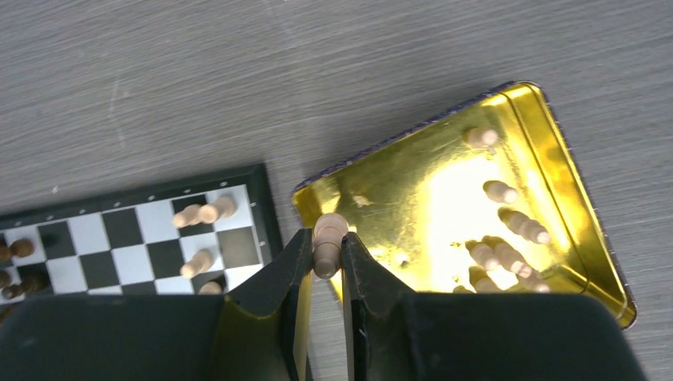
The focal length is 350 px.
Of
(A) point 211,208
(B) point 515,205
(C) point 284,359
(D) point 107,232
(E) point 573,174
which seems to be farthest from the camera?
(D) point 107,232

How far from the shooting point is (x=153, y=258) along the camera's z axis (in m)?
0.28

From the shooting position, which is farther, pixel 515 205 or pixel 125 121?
pixel 125 121

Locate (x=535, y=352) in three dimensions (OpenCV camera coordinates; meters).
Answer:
(0.018, 0.014, 0.030)

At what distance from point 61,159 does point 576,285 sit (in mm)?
436

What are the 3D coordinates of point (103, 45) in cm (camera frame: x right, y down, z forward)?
(-19.1, -11.8, 27.9)

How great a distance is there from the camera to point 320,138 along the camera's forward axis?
10.69 inches

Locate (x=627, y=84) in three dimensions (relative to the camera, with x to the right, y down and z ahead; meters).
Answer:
(0.205, -0.075, 0.244)

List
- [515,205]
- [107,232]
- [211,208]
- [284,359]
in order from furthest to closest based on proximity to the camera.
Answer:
1. [107,232]
2. [515,205]
3. [211,208]
4. [284,359]

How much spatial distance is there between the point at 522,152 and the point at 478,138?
4.5cm

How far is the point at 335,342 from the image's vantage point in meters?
0.29

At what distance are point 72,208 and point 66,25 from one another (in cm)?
15.1

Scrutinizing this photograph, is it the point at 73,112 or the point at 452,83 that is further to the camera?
the point at 73,112

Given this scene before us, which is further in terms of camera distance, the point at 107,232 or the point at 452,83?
the point at 107,232

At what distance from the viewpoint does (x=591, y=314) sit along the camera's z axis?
0.03 metres

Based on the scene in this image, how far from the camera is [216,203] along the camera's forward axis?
264 millimetres

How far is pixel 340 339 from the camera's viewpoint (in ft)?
0.96

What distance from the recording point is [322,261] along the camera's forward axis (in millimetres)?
135

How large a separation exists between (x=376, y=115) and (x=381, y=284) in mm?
199

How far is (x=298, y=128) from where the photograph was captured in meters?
0.27

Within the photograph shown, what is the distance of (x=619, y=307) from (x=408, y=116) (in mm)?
188

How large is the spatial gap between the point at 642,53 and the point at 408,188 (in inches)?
7.23

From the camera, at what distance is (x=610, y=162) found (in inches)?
9.91
